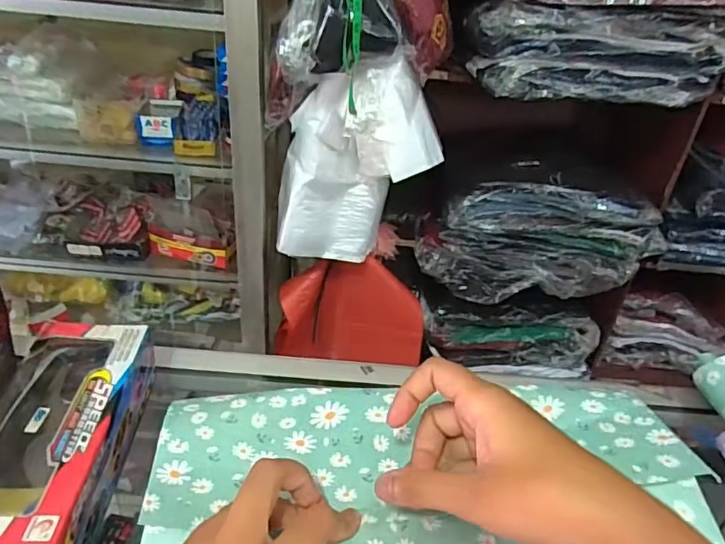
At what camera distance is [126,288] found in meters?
1.241

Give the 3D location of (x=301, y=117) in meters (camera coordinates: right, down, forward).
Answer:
(-0.095, -0.240, 0.851)

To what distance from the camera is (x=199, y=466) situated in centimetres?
31.2

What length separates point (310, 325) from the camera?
42.75 inches

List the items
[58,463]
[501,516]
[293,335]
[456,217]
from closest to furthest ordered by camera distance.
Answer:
[501,516], [58,463], [456,217], [293,335]

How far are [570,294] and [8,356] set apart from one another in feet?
2.924

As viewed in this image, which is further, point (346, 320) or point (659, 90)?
point (346, 320)

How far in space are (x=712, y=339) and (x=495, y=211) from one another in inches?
24.24

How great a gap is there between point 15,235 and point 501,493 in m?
1.106

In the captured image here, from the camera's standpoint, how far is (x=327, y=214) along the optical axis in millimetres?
911

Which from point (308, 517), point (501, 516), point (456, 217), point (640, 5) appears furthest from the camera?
point (456, 217)

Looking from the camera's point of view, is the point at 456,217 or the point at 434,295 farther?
the point at 434,295

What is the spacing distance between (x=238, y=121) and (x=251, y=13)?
149 mm

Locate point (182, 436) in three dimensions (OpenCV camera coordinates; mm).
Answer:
(-107, 97, 325)

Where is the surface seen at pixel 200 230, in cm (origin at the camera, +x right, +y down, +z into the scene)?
(-28.9, -7.5, 97.9)

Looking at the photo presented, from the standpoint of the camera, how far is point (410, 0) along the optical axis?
70.9cm

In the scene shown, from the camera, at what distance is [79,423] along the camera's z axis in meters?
0.374

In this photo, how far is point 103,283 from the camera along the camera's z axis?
4.074ft

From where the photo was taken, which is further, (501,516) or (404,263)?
(404,263)

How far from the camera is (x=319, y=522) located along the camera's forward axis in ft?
0.847

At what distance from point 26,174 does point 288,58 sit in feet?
2.453

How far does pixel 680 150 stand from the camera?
3.017ft
